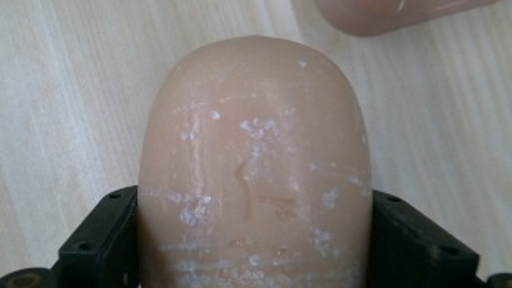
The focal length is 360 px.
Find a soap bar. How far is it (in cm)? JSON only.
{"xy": [256, 189], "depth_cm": 6.8}
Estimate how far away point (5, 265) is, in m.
0.147
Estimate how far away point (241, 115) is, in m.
0.070
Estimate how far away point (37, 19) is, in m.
0.148
